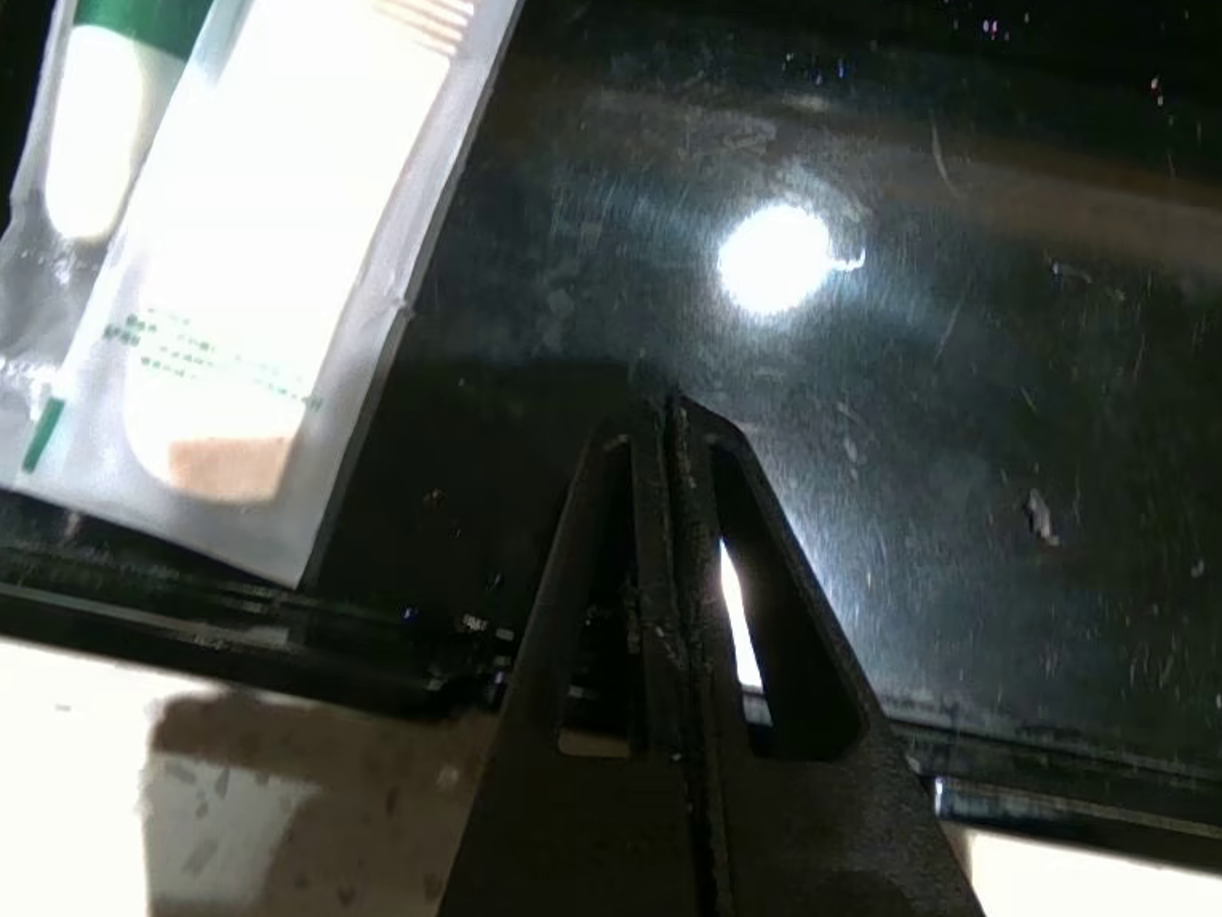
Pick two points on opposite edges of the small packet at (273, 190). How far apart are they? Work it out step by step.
True size ≈ 3.7 cm
Opposite edges: (153, 144), (421, 247)
Apparent size = √((421 − 153)² + (247 − 144)²) = 287 px
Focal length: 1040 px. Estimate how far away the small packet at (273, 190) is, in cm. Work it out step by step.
Depth = focal length × true size / apparent size = 1040 × 3.7 / 287 = 13.4 cm
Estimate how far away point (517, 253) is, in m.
0.145
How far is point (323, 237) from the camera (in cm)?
13.7
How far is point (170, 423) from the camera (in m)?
0.136
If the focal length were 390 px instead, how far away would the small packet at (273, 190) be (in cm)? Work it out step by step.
Depth = focal length × true size / apparent size = 390 × 3.7 / 287 = 5.0 cm
